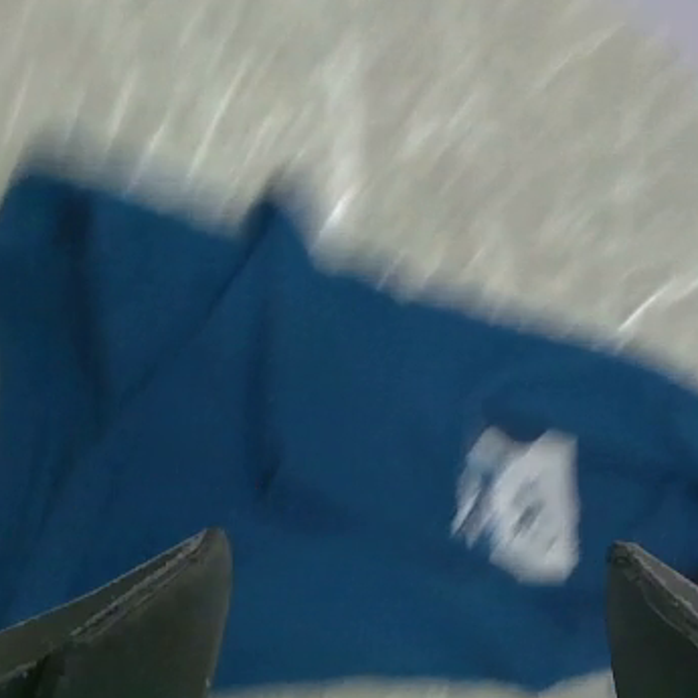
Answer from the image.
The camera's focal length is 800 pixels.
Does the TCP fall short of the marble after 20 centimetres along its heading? yep
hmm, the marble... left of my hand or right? right
